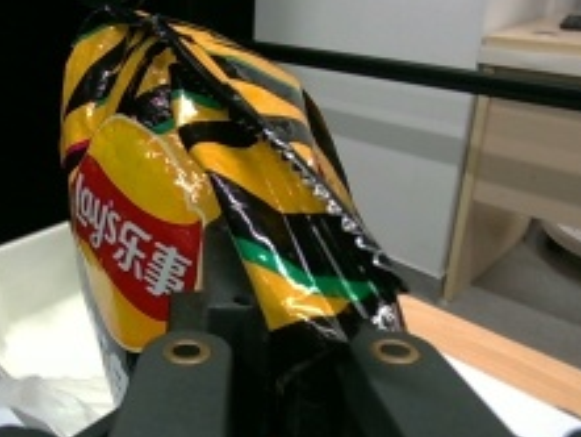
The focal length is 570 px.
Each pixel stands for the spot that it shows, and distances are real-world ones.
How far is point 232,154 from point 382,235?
170.8 cm

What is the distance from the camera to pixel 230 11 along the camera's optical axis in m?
1.562

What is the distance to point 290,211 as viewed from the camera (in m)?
0.094

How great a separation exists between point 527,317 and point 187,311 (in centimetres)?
174.5

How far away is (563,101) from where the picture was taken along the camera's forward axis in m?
1.089

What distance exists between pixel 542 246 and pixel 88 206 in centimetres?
213.3

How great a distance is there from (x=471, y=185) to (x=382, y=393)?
1594mm

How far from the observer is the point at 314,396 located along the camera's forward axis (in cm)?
8.4

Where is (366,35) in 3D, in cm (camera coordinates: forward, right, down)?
(156.5, 19.5, -48.6)

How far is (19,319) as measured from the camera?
50.5 cm

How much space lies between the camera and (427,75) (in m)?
1.218

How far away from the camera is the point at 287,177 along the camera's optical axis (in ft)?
0.315

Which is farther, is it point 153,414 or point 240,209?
point 240,209

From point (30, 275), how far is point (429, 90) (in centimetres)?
125.4

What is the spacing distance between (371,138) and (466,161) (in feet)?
0.890

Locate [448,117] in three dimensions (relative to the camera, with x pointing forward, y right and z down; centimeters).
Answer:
(153.7, 39.5, -25.9)

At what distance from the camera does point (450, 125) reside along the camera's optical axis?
1537mm

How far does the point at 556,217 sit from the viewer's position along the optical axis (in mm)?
1493

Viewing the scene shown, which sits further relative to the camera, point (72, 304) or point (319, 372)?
point (72, 304)

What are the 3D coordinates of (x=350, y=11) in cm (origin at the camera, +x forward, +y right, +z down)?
(156.8, 15.5, -55.2)

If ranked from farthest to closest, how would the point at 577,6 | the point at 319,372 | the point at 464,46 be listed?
1. the point at 577,6
2. the point at 464,46
3. the point at 319,372

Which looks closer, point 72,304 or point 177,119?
point 177,119

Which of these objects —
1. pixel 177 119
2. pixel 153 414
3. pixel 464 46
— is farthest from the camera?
pixel 464 46
